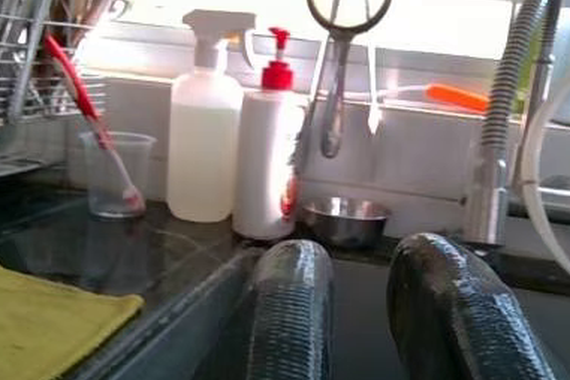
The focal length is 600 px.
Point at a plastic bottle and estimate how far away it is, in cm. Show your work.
Pixel: (205, 95)
Edge pixels: (193, 221), (219, 10)
Apparent span = √((219 − 193)² + (221 − 10)²) = 213 px
Real span ≈ 20.3 cm
Depth = focal length × real span / apparent span = 600 × 20.3 / 213 = 57.2 cm
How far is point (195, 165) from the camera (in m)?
0.571
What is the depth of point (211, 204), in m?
0.574
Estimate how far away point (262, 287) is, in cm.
7.9
